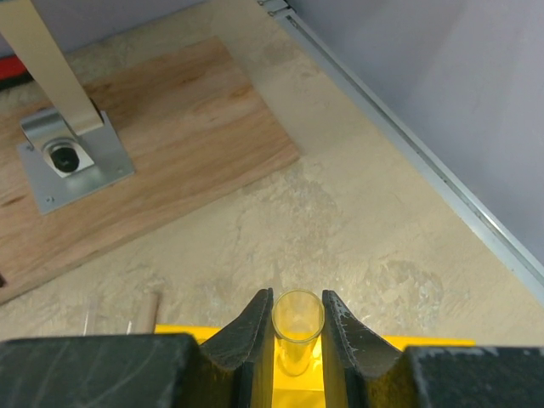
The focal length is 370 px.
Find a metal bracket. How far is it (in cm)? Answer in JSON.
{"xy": [99, 156], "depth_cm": 40.2}
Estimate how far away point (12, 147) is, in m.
0.405
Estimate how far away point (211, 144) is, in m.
0.420
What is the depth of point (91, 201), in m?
0.381
